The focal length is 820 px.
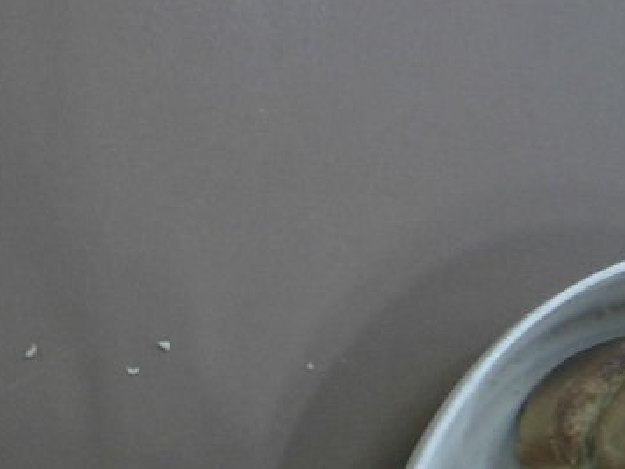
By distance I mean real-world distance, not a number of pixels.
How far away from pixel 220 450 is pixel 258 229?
5.2 cm

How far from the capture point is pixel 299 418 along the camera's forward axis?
19.0 cm

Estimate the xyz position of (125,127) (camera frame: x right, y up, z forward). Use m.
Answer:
(-0.043, 0.024, 0.185)

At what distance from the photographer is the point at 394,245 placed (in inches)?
8.14

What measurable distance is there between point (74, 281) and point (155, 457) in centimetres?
4.2

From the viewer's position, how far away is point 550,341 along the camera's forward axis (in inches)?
7.79

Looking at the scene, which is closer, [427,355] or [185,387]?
[185,387]

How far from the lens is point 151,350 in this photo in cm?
17.9

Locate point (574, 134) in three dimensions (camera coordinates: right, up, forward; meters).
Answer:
(0.073, 0.028, 0.234)

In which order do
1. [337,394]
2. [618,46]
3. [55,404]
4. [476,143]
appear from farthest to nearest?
[618,46]
[476,143]
[337,394]
[55,404]

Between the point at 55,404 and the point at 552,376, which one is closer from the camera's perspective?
the point at 55,404

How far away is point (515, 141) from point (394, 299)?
58 mm

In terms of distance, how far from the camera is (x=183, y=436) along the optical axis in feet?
0.587

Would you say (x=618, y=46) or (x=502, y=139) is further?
(x=618, y=46)

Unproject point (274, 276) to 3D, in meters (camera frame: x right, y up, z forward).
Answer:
(-0.009, -0.010, 0.193)

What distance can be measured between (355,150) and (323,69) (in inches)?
0.85

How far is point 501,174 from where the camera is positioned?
0.223 m

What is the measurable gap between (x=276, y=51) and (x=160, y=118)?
0.114 ft

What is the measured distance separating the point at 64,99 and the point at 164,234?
0.122 ft

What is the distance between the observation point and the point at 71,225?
177 mm

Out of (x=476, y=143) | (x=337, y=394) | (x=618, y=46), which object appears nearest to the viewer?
(x=337, y=394)

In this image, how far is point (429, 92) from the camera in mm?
218

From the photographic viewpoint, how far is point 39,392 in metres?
0.169
